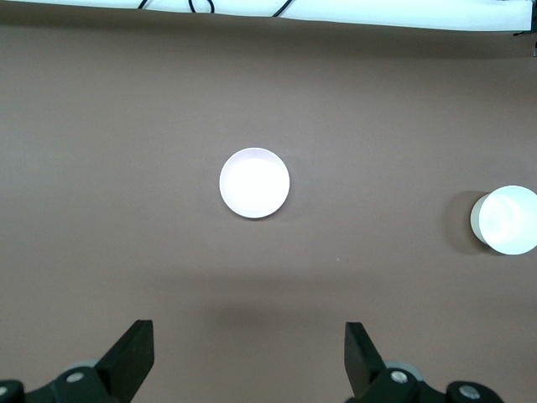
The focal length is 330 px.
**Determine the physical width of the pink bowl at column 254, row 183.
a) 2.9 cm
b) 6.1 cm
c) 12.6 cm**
c

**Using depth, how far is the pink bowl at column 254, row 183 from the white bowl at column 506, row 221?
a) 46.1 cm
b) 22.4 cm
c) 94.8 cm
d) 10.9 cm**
a

